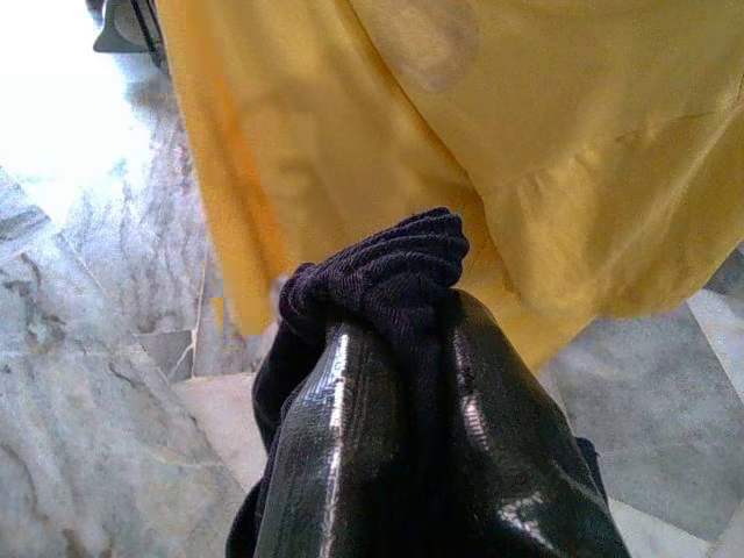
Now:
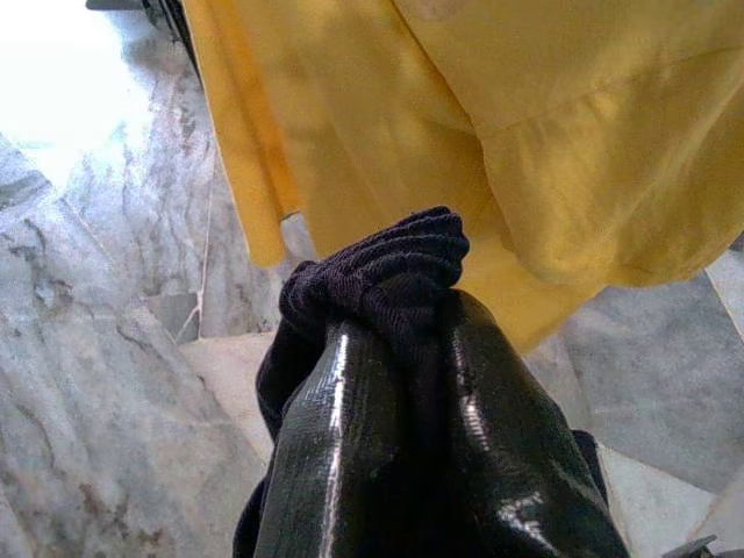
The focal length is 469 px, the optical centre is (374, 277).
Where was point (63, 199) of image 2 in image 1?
[61, 234]
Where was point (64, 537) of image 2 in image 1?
out of view
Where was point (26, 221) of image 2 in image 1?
[22, 256]
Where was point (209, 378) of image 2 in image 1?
[201, 418]
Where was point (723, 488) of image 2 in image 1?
[718, 536]
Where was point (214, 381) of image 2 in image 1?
[206, 421]
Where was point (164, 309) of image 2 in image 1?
[158, 347]
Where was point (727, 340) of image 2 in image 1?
[716, 382]
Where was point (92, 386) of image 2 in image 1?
[81, 425]
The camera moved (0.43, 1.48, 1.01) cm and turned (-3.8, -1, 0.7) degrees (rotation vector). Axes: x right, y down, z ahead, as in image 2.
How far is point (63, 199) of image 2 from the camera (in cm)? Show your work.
In image 1: (61, 234)
Lens distortion: small
Corrected for the turn = (61, 234) rotated by (3.8, 1, -0.7) degrees = (70, 207)
Parallax in y = 207 - 199 = 8 px, too small to triangulate
Depth by eye ≈ 93.4 cm
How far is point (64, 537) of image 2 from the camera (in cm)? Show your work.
In image 1: out of view, so can't triangulate
Depth by eye ≈ 65.0 cm
